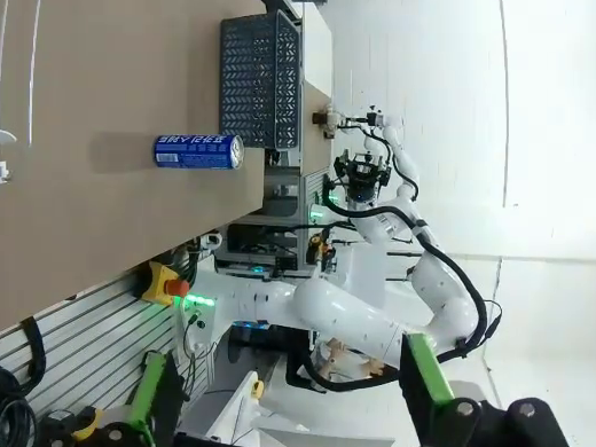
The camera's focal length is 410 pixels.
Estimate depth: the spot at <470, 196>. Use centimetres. 438.8 cm
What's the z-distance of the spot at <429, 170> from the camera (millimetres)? 4502 mm
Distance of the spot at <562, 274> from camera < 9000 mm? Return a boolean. true
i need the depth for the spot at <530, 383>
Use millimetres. 3904 mm
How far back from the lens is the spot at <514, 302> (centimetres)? 432.7 cm
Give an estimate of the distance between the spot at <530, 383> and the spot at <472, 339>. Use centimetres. 401.7 cm
